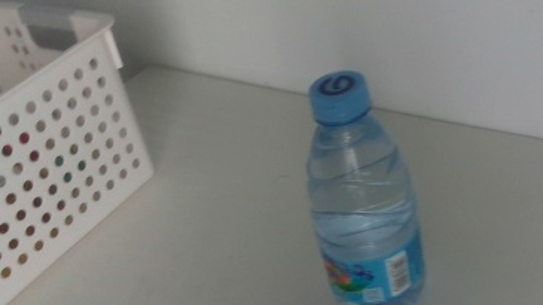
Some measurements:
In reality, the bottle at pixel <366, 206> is 6.1 centimeters wide.
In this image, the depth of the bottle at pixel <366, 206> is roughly 38.5 centimeters.
